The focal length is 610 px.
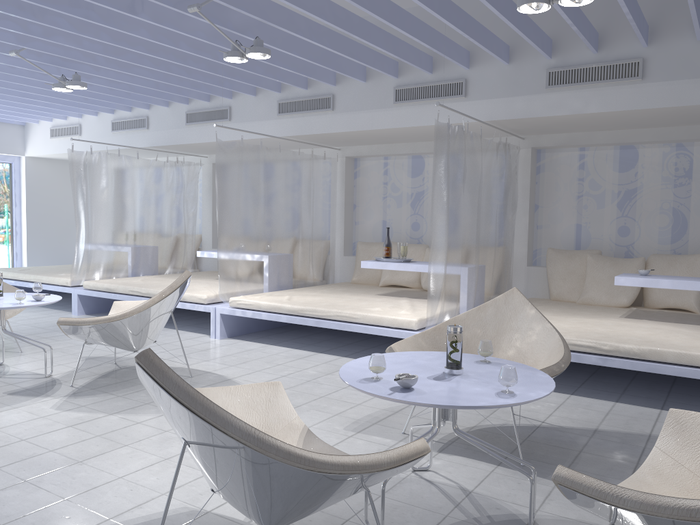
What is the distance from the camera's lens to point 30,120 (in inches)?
345

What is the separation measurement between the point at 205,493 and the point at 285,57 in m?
3.97

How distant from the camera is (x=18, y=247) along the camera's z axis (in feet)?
30.2

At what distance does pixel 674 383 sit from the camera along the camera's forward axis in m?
4.36

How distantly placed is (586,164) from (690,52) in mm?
1652

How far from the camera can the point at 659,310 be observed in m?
5.19

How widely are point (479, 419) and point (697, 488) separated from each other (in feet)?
5.29

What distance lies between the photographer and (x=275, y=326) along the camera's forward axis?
6.30 m

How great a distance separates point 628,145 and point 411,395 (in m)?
4.62

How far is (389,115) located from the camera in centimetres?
570

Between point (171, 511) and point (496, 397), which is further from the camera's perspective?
point (171, 511)

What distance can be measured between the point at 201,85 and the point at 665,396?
5149 mm

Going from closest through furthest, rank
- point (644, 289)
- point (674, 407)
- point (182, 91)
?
point (674, 407) < point (644, 289) < point (182, 91)

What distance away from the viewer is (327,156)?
7.32 meters

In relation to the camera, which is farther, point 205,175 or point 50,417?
point 205,175

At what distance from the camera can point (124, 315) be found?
3.87 m

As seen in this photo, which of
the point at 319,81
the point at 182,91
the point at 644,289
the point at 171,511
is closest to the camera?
the point at 171,511

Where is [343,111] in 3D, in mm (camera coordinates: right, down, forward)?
(-64, -1487, 5982)

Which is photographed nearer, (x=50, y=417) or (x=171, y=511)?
(x=171, y=511)

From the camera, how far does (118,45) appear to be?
473 cm

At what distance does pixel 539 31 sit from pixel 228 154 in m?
2.88

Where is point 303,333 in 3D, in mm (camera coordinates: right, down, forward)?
(-463, 707, 5996)

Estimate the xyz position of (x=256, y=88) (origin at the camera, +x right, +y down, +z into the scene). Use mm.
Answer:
(-1020, -1887, 6577)
